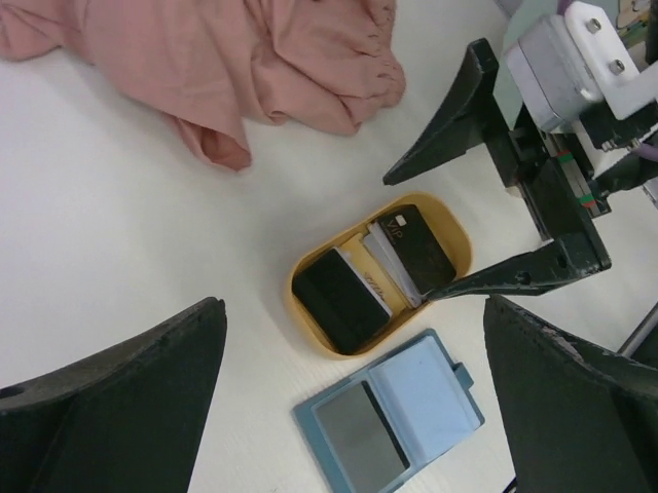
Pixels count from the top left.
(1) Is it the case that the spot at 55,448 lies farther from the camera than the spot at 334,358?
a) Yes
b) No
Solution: b
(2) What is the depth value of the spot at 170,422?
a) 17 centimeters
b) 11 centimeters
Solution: b
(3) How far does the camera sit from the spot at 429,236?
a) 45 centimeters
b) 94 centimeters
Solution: a
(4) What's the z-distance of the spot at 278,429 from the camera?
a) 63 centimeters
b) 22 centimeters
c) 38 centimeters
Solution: c
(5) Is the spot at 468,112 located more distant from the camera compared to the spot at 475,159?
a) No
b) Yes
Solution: a
